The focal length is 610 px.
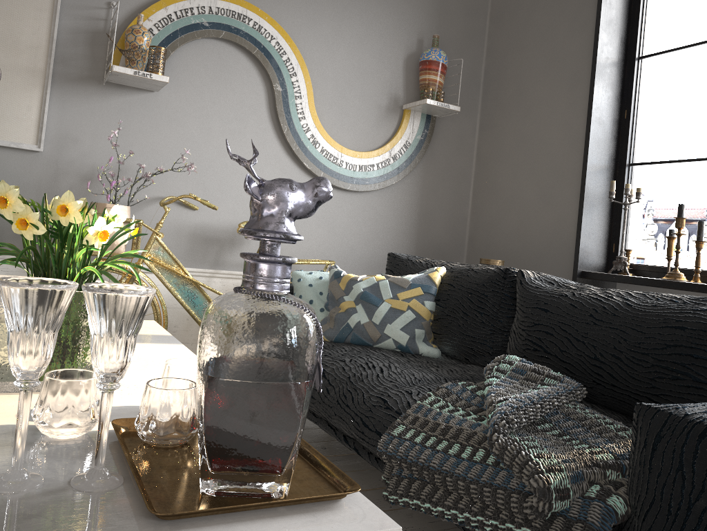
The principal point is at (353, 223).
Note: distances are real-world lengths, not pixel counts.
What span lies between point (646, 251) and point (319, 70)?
3836cm

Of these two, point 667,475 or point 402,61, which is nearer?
point 667,475

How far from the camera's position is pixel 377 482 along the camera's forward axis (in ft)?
6.94

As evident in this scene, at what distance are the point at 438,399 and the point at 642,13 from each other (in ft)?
8.94

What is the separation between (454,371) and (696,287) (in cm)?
134

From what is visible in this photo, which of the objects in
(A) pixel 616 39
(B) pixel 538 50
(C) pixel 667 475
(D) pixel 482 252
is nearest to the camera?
(C) pixel 667 475

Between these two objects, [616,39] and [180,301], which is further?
[616,39]

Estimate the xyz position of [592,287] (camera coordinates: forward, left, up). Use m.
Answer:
(2.00, -0.78, -0.21)

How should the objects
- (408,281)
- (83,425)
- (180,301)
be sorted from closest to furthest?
(83,425), (408,281), (180,301)

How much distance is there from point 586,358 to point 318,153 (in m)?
2.13

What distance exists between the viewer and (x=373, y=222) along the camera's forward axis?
12.4ft

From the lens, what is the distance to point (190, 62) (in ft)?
10.6

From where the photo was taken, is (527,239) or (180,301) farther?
(527,239)

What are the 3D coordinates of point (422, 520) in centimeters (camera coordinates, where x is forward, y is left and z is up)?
(185, -21, -90)

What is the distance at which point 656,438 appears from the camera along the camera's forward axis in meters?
1.06

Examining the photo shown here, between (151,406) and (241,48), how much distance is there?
2.82 metres

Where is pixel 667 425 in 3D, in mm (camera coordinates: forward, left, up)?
(1049, -539, -346)

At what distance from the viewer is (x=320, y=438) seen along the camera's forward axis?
8.27 feet

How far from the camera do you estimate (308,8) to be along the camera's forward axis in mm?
3539

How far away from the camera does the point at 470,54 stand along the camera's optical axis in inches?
162

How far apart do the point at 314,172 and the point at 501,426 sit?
2386 millimetres

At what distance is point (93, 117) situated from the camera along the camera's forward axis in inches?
118

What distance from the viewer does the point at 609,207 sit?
11.0 ft
